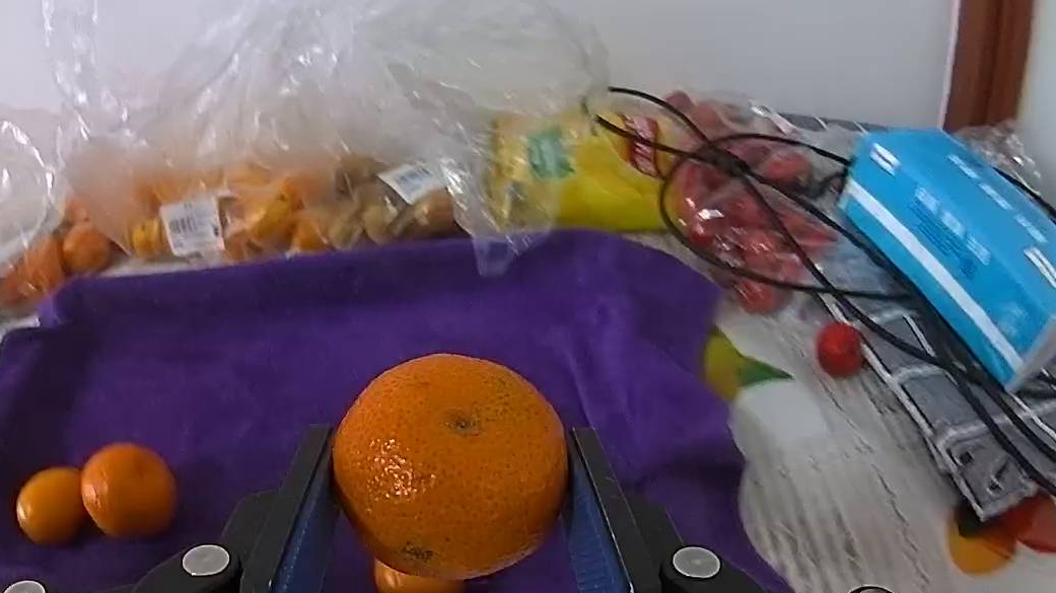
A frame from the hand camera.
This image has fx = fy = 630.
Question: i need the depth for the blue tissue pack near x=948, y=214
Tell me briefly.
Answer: The depth of the blue tissue pack near x=948, y=214 is 9.3 inches.

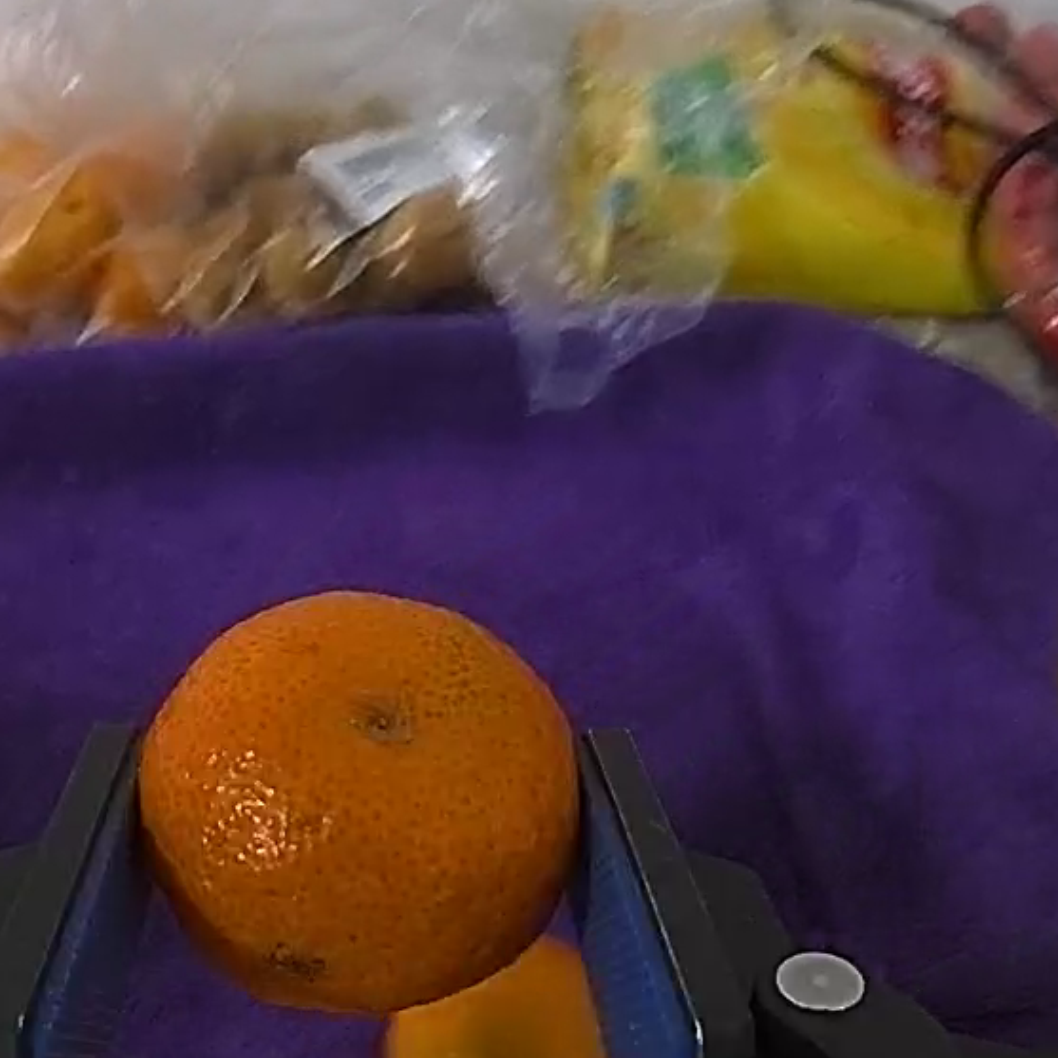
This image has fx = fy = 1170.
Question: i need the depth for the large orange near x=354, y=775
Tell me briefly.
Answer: The depth of the large orange near x=354, y=775 is 3.9 inches.

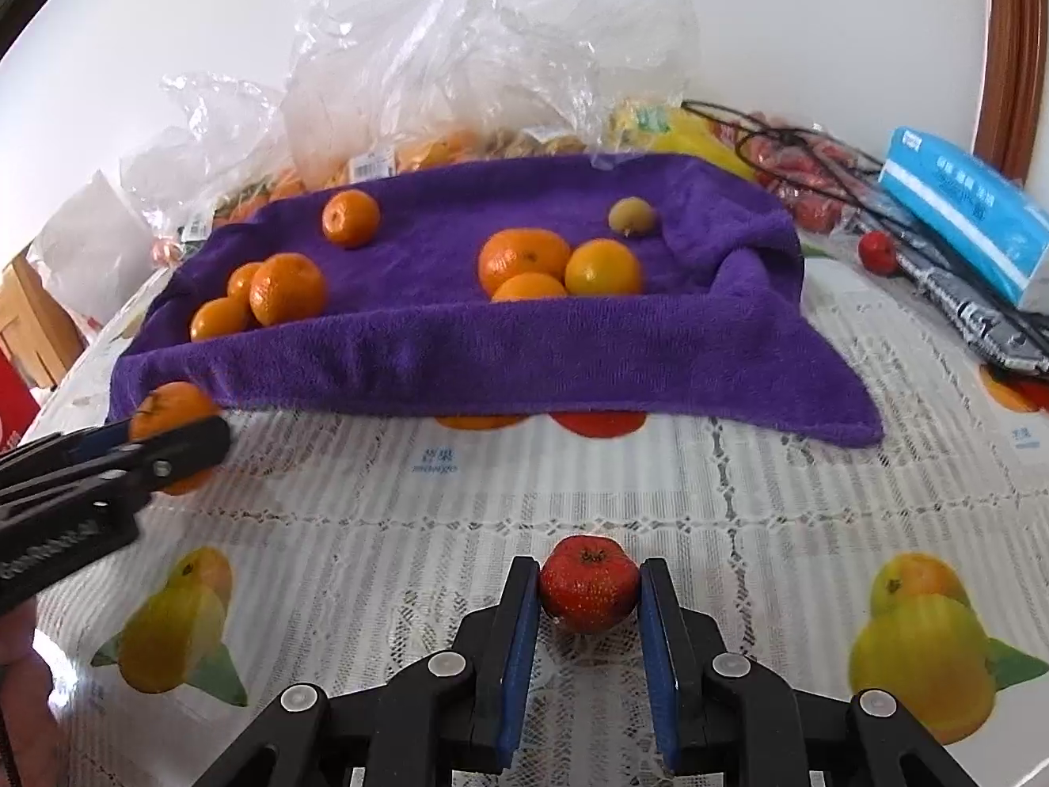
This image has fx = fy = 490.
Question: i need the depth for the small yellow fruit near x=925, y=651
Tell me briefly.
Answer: The depth of the small yellow fruit near x=925, y=651 is 4.2 inches.

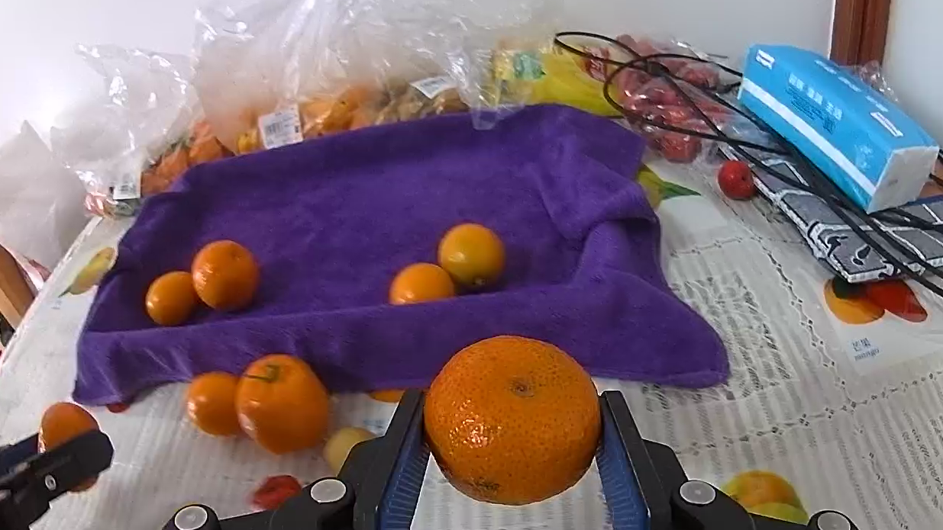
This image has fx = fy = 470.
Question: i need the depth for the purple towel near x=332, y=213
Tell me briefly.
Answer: The depth of the purple towel near x=332, y=213 is 12.5 inches.

